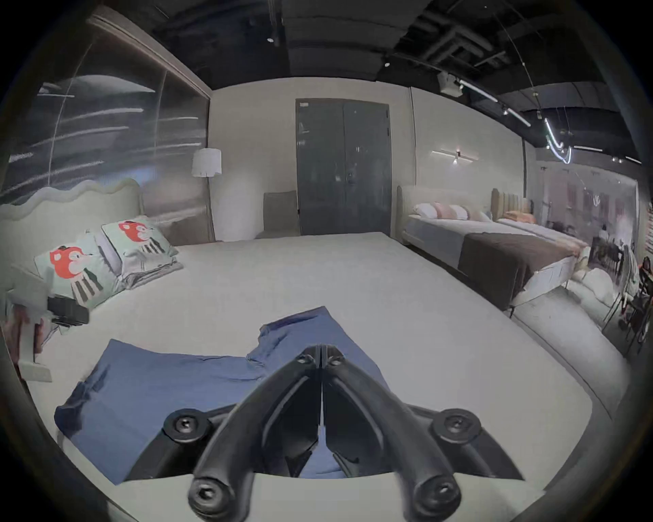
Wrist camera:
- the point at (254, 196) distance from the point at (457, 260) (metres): 2.69
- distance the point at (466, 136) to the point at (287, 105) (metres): 3.21
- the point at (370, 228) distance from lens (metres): 2.97
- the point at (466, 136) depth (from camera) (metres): 2.48
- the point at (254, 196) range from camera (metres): 2.59
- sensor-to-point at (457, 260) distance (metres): 1.59
